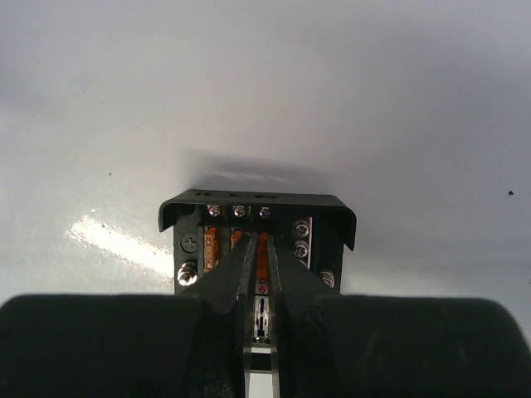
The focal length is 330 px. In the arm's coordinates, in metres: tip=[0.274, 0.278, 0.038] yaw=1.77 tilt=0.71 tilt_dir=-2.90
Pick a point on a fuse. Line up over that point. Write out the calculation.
Fuse: pixel (211, 240)
Going straight down, the gripper lands at: (257, 233)
Error right in the image ≈ -0.022 m
Error up in the image ≈ -0.003 m
Image right, in the arm's axes = (cos(yaw), sin(yaw)) = (cos(1.77), sin(1.77)) = (-0.198, 0.980)
Image up, in the arm's axes = (-sin(yaw), cos(yaw)) = (-0.980, -0.198)
Move = error right × image right + error up × image up = -0.022 × (-0.198, 0.980) + (-0.003) × (-0.980, -0.198) = (0.007, -0.021) m
Goal = tip + move = (0.274, 0.278) + (0.007, -0.021) = (0.281, 0.257) m
Length of the move = √(0.007² + (-0.021)²) = 0.022 m
Already lined up (within 0.02 m)? 0.022 ≥ 0.02, so no
